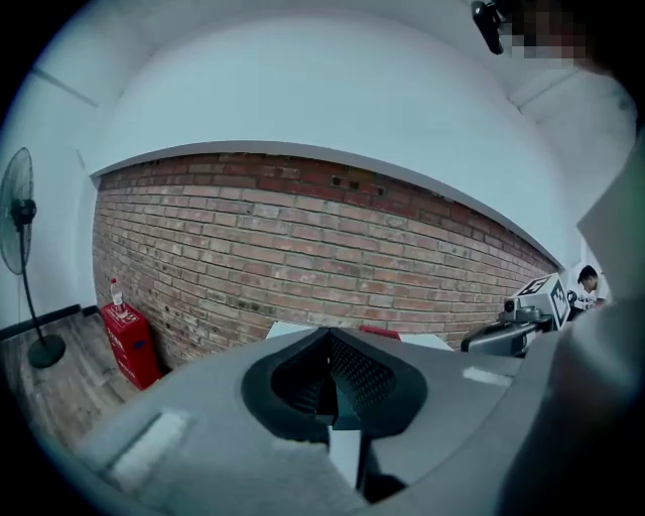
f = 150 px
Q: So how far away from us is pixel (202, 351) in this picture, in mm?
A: 628 millimeters
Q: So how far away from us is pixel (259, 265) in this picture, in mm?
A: 602 millimeters
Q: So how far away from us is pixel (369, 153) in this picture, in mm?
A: 446 millimeters
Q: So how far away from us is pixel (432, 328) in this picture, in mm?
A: 647 millimeters
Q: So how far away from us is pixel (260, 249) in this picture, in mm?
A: 598 millimeters
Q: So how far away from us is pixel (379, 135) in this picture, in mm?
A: 440 millimeters
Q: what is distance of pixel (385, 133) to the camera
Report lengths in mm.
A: 440 millimeters
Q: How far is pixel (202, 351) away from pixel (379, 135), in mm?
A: 1308 millimeters
